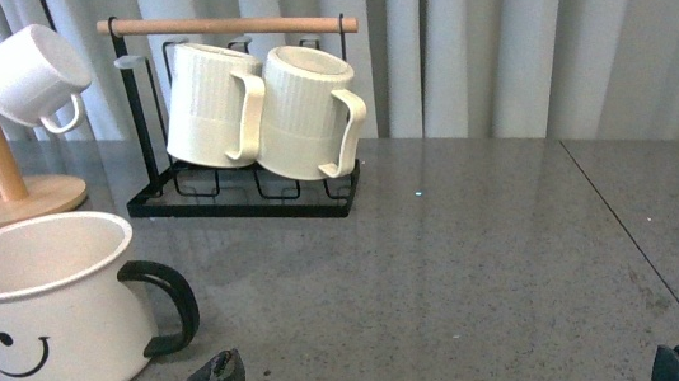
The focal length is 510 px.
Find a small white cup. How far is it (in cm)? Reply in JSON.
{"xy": [37, 74], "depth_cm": 44.9}
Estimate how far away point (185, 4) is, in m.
0.638
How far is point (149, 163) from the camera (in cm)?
54.2
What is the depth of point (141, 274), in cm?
28.8
